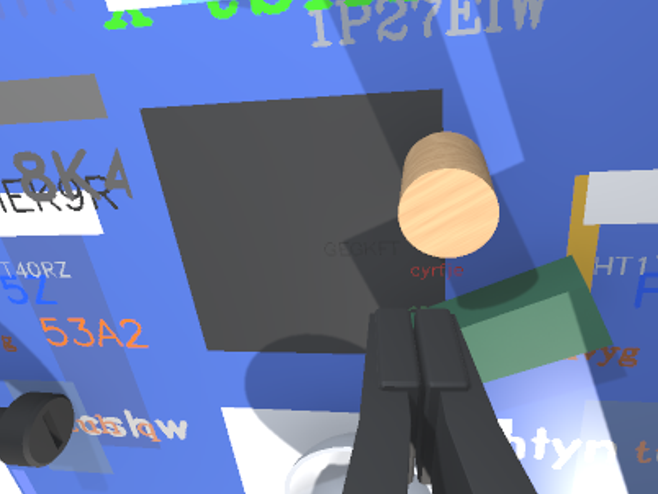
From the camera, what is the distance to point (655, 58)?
16.1cm

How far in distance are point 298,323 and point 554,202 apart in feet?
0.423

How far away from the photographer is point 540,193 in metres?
0.192

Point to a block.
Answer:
(529, 319)

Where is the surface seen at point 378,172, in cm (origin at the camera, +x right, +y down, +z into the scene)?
(2.1, -3.0, 20.0)

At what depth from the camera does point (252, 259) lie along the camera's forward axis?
23.2cm

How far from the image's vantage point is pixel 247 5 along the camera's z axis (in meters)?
0.177

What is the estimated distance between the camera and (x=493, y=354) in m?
0.207

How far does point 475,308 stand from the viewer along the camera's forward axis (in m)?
0.209

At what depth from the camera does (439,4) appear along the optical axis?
165 millimetres

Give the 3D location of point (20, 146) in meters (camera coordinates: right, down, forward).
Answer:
(-0.136, -0.045, 0.224)

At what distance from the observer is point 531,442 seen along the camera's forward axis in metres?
0.259

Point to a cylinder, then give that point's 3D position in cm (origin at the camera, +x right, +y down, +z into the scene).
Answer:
(447,197), at (3.8, -1.6, 15.8)

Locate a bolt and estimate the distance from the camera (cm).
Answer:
(13,431), 27.4 cm

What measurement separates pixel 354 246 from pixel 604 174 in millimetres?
104
